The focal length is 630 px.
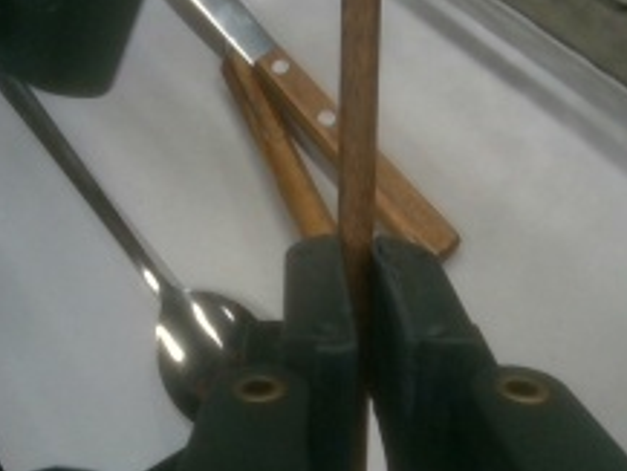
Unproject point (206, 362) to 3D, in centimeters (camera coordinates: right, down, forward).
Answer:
(-3.3, 3.9, 19.0)

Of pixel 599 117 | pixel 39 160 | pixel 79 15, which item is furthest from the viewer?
pixel 39 160

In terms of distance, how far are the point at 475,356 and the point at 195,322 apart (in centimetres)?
14.1

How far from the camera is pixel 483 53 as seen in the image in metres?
0.233

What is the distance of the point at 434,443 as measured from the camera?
0.239 ft

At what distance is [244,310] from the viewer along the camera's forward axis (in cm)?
20.3

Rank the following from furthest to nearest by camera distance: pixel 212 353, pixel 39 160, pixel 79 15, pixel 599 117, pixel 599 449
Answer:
1. pixel 39 160
2. pixel 599 117
3. pixel 212 353
4. pixel 79 15
5. pixel 599 449

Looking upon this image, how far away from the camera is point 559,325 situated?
0.193m

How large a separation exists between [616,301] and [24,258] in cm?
20.2

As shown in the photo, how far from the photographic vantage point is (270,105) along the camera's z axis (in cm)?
22.4

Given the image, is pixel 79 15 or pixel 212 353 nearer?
pixel 79 15

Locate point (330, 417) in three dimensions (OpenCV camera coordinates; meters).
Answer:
(0.002, 0.020, 0.070)

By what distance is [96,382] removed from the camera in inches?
8.12

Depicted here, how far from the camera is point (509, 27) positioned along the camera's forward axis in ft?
0.773

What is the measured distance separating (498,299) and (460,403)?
135 millimetres

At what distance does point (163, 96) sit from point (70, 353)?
0.340 feet

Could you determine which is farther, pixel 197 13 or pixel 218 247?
pixel 197 13

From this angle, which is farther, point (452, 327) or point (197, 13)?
point (197, 13)

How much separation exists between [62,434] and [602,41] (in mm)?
220

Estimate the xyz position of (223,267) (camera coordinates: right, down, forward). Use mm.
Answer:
(-31, 11, 215)

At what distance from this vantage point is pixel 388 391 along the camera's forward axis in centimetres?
7.9

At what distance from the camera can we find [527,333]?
7.63 inches

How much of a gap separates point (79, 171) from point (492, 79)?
0.516 ft
